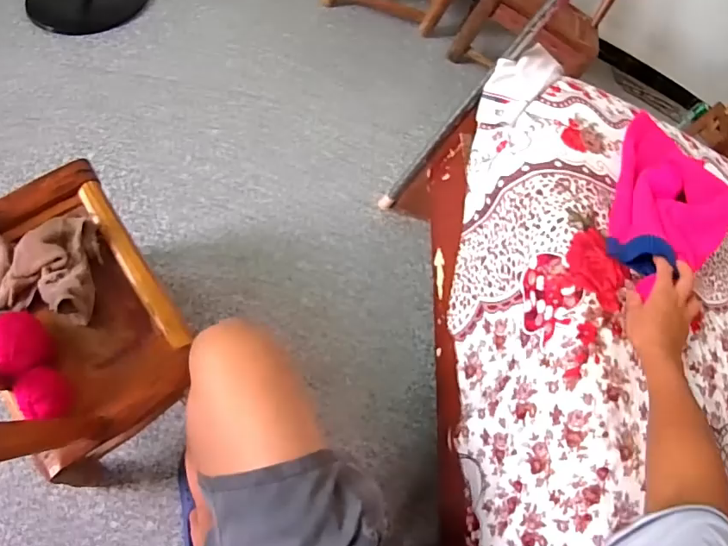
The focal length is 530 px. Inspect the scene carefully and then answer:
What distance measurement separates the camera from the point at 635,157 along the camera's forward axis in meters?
0.76

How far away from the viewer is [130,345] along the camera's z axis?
0.61 m

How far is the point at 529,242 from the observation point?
70.4cm

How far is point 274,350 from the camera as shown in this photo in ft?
1.77

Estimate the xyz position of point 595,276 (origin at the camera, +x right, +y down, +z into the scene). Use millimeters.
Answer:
(304, 1, 653)

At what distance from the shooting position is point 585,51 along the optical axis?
1356mm

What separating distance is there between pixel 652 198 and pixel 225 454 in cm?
65.3

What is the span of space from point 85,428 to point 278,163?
779mm

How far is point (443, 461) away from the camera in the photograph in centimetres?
80.6

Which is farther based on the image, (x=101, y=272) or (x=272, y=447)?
(x=101, y=272)

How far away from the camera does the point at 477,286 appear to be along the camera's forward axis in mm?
802

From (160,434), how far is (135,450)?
0.05 m

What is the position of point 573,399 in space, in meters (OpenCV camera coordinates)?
(0.247, 0.148, 0.581)

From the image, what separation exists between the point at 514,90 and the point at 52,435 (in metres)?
0.80

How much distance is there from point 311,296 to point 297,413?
0.55m

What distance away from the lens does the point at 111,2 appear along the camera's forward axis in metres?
1.21

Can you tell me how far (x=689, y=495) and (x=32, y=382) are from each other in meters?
0.67

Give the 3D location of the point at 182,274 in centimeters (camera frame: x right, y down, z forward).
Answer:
(-35.0, 0.1, 98.5)

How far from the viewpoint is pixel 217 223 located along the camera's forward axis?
106.2 cm
